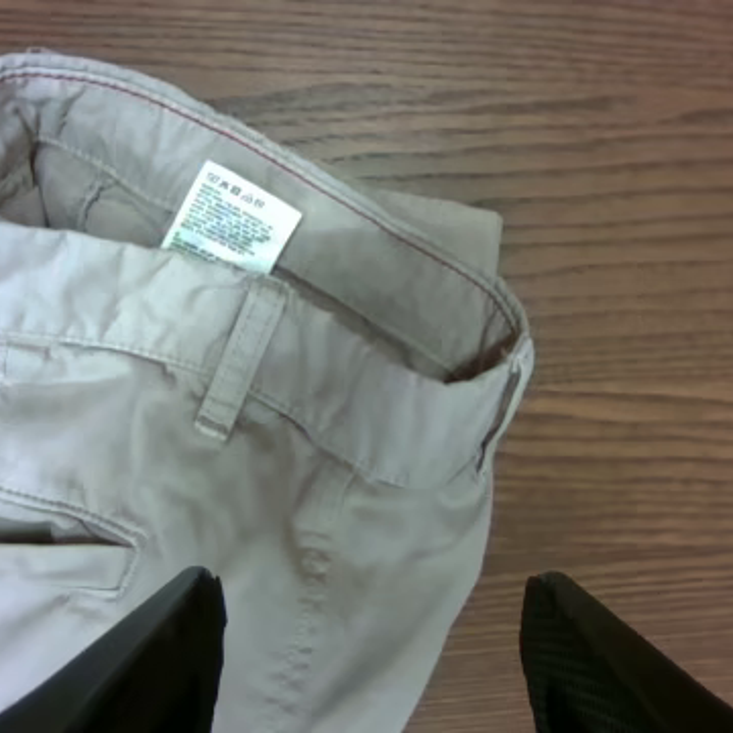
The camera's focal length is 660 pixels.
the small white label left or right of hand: left
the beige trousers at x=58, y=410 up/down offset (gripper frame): down 3 cm
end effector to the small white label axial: 17 cm
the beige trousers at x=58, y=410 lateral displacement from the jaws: left 10 cm
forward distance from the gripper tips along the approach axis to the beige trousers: 12 cm
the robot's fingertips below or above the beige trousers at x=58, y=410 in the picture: below
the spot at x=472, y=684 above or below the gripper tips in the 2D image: below
